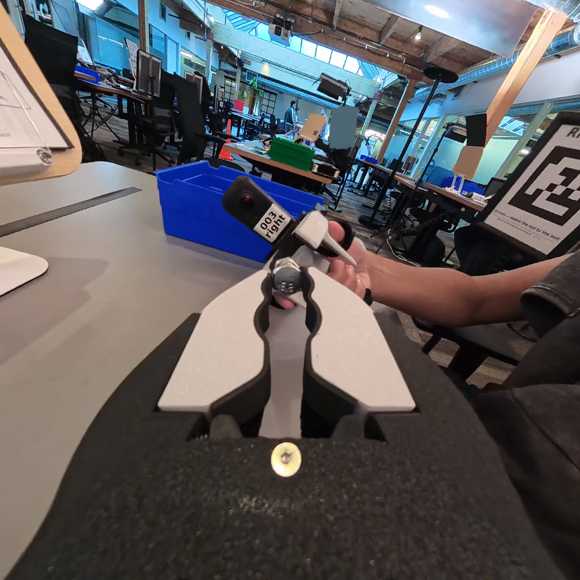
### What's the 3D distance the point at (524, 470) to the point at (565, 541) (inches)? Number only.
2.0

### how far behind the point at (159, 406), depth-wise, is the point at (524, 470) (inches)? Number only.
7.1

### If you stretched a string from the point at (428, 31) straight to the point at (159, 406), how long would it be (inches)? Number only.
294.5

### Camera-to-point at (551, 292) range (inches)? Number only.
11.8

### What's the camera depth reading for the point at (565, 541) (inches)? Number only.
7.9

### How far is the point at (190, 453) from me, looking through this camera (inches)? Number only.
2.0

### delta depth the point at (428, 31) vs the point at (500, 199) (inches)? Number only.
160.3

